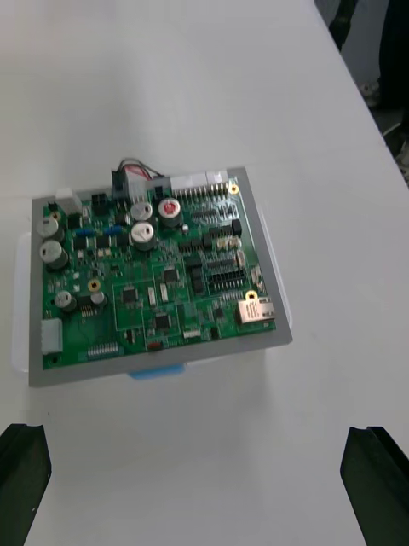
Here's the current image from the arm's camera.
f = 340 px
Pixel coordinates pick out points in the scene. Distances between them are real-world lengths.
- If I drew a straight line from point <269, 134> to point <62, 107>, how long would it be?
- ~13.2 in
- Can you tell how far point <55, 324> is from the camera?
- ~9.6 in
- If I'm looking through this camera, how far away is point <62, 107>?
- ~21.3 in
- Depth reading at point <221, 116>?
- ~20.7 in
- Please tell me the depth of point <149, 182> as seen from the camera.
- ~11.3 in
